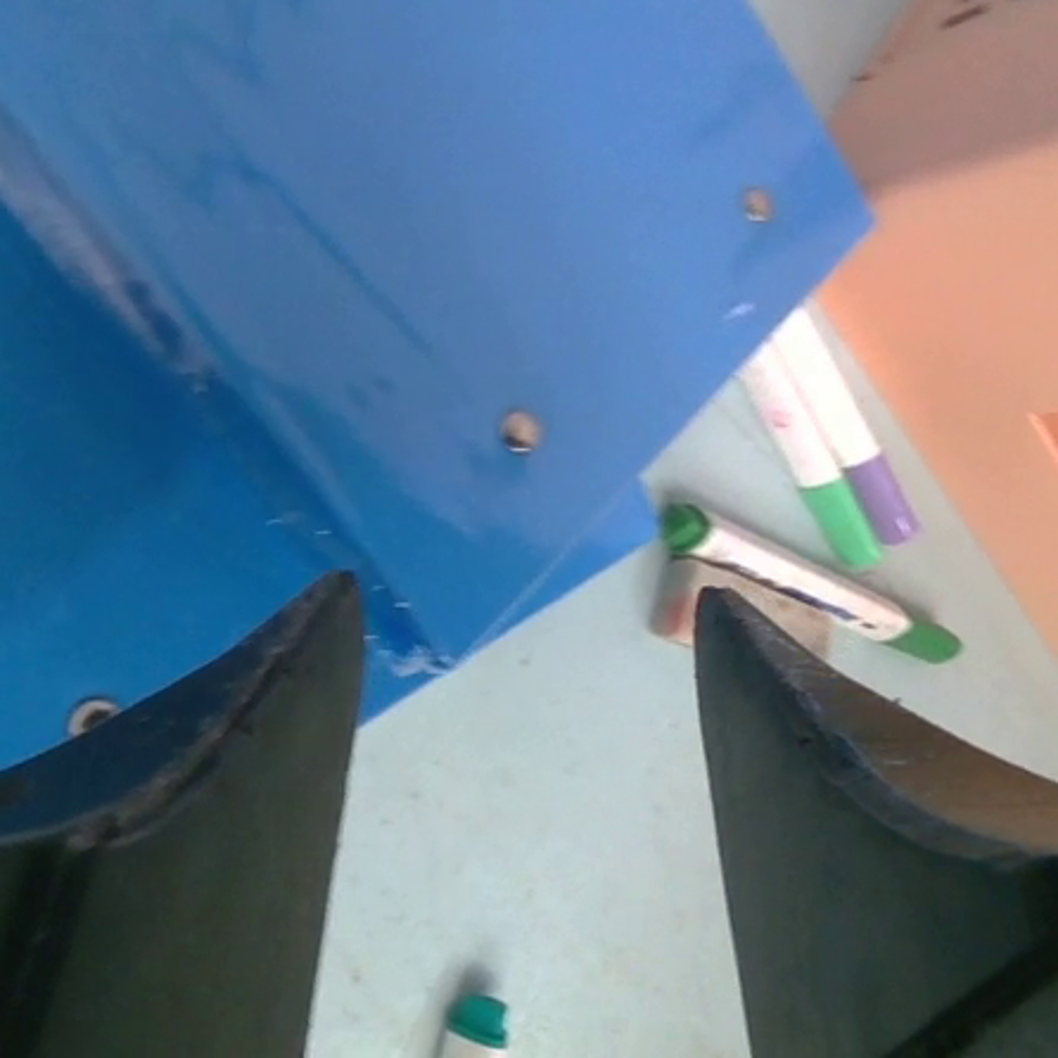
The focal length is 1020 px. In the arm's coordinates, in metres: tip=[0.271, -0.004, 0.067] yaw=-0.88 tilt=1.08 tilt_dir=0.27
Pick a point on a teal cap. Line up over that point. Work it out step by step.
Teal cap: pixel (477, 1011)
Spot straight below the gripper: (428, 606)
Offset right in the picture ≈ 0.031 m
Offset up in the picture ≈ -0.087 m
Picture right, in the arm's axes = (cos(yaw), sin(yaw)) = (cos(-0.88), sin(-0.88)) = (0.637, -0.771)
Picture up, in the arm's axes = (-sin(yaw), cos(yaw)) = (0.771, 0.637)
Move = offset right × picture right + offset up × picture up = 0.031 × (0.637, -0.771) + (-0.087) × (0.771, 0.637) = (-0.047, -0.079) m
New position = tip + move = (0.271, -0.004) + (-0.047, -0.079) = (0.224, -0.083) m
Distance to move = √((-0.047)² + (-0.079)²) = 0.092 m
Already lined up (within 0.02 m)? 0.092 ≥ 0.02, so no
